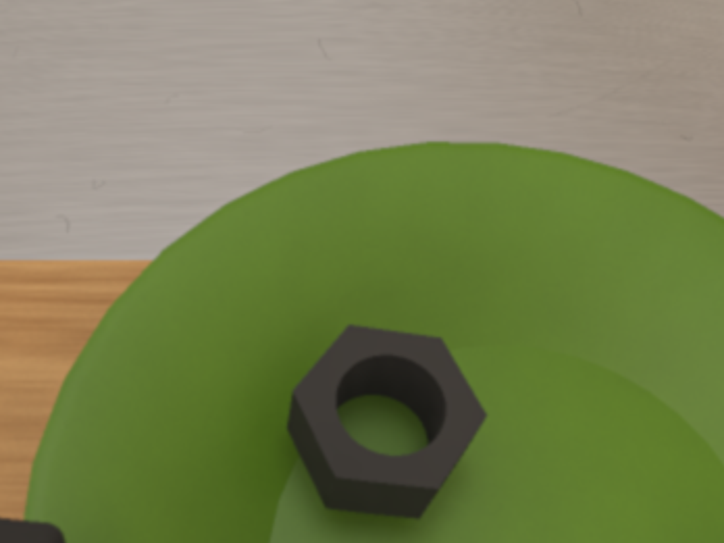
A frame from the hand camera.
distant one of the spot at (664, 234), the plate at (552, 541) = The spot at (664, 234)
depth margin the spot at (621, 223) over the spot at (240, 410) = 2.6 cm
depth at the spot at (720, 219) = 16.0 cm
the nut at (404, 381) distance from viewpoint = 13.8 cm
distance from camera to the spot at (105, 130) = 17.8 cm
